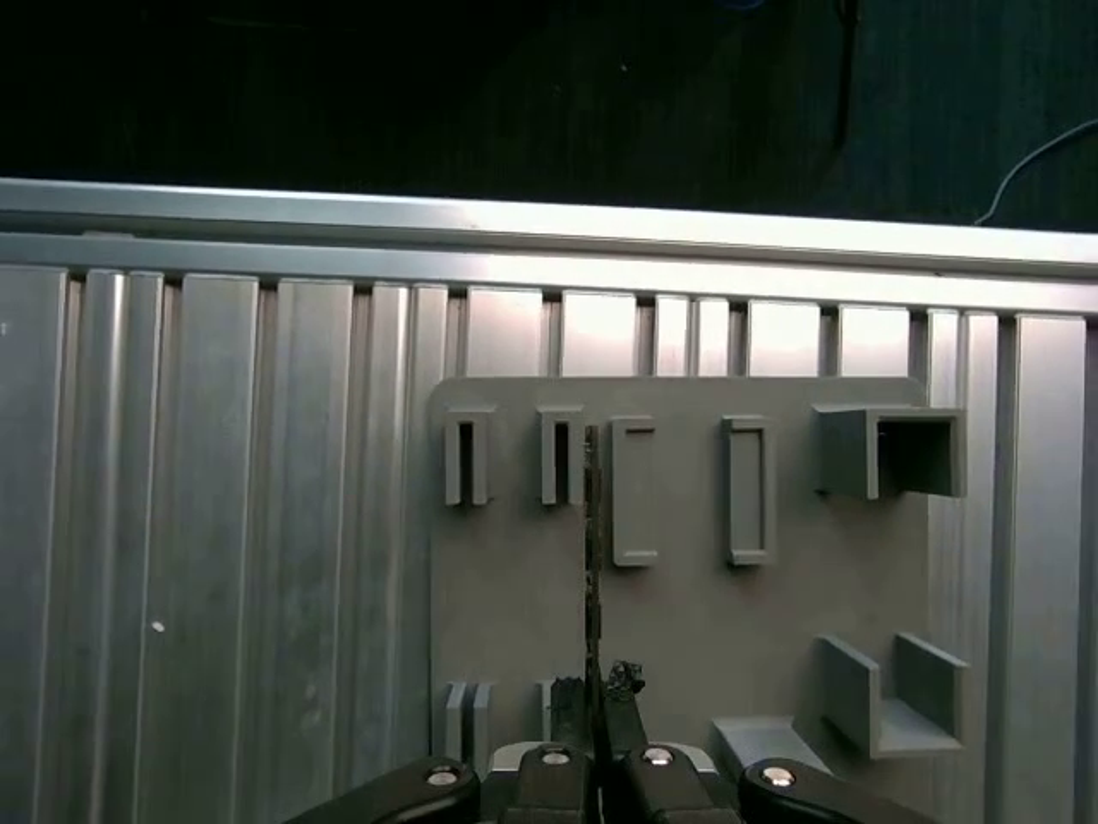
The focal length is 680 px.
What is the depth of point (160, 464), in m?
0.278
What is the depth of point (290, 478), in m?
0.280
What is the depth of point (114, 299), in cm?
27.9
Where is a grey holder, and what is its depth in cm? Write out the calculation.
Pixel: (917, 721)
Endpoints: (825, 698), (962, 695)
Size in pixels = √((962 − 825)² + (698 − 695)²) = 137 px
Real size ≈ 4.9 cm
Depth = focal length × real size ÷ size in pixels = 680 × 4.9 ÷ 137 = 24.3 cm
